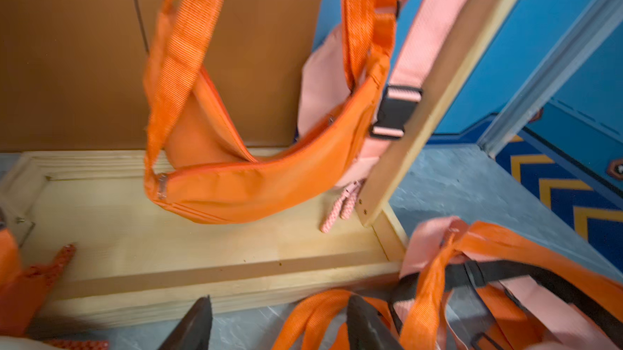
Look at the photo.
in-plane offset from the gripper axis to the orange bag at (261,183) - 0.024 m to the left, then 0.048 m down
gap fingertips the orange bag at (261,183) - 0.193 m
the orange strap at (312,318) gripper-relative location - 0.039 m to the right, then 0.194 m down, then 0.124 m forward
